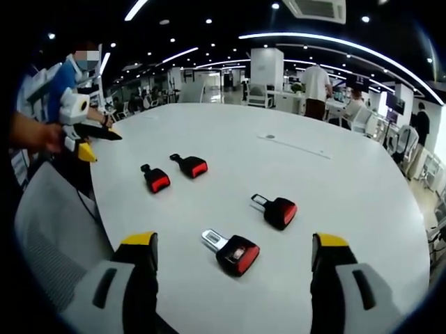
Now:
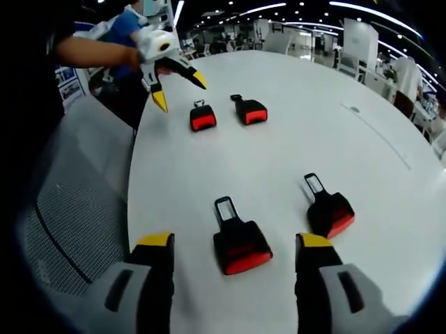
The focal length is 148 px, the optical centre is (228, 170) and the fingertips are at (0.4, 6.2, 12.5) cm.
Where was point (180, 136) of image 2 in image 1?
[144, 199]
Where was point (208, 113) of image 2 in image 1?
[161, 175]
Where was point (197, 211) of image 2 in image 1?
[190, 246]
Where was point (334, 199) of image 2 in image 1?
[277, 202]
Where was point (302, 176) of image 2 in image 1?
[250, 198]
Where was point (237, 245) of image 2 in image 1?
[234, 250]
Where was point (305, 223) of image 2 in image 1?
[267, 225]
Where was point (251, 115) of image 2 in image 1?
[196, 169]
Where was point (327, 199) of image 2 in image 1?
[273, 204]
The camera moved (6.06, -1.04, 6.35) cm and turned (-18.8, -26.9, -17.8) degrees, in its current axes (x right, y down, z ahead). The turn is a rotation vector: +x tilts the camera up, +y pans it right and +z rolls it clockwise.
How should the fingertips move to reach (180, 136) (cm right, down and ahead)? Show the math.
In image 1: (144, 199)
Lens distortion: too large to triangulate
Estimated depth ~ 28.5 cm
Right of the camera ~ -9.9 cm
Down from the camera ~ -6.9 cm
From the fingertips = (right, down, depth) - fingertips = (-9.9, -6.9, 28.5) - (0.4, 6.2, 12.5) = (-10.3, -13.1, 16.0) cm
Would the fingertips close on that exact spot? no
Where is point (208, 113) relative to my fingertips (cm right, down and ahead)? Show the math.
In image 1: (161, 175)
Lens distortion: too large to triangulate
Estimated depth ~ 26.8 cm
Right of the camera ~ -4.0 cm
Down from the camera ~ -11.0 cm
From the fingertips = (right, down, depth) - fingertips = (-4.0, -11.0, 26.8) - (0.4, 6.2, 12.5) = (-4.4, -17.2, 14.3) cm
Would the fingertips close on that exact spot? no
